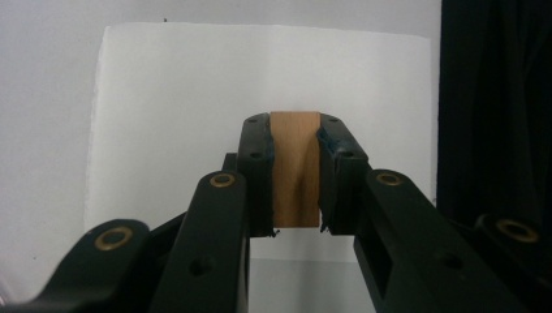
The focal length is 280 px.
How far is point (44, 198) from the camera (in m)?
0.123
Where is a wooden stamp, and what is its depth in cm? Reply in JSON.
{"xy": [294, 168], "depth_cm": 9.0}
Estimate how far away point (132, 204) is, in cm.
12.3
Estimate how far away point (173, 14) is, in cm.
12.9
